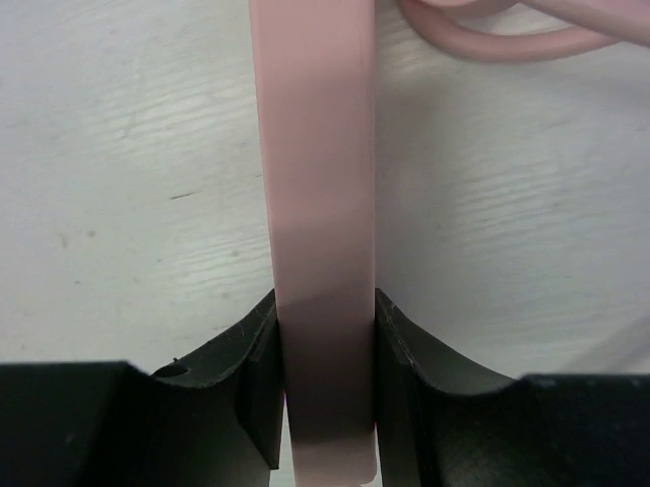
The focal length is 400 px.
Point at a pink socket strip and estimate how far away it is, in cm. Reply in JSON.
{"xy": [312, 45], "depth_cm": 9.5}
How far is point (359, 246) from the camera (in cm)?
10.7
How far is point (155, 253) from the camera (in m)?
0.164
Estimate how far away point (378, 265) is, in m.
0.148
